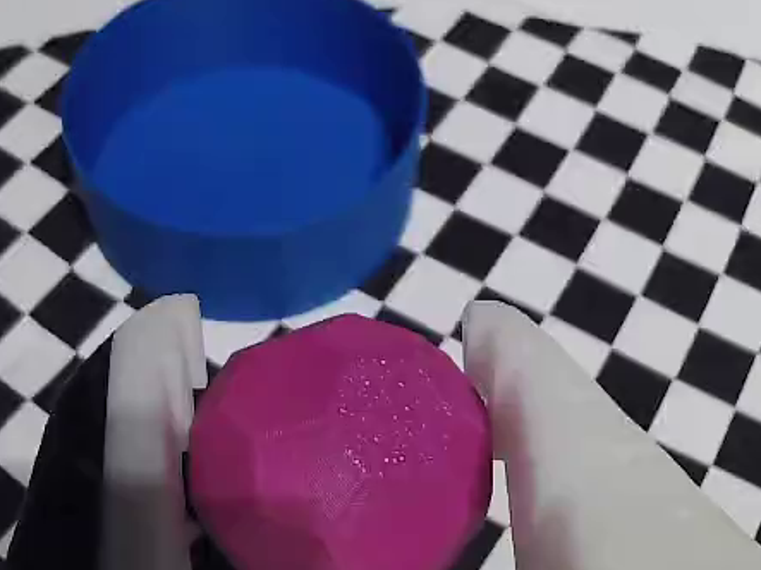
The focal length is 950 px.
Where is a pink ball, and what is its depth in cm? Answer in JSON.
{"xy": [340, 464], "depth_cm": 8.9}
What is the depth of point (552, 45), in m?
0.328
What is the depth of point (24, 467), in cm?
21.9
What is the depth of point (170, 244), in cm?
23.0
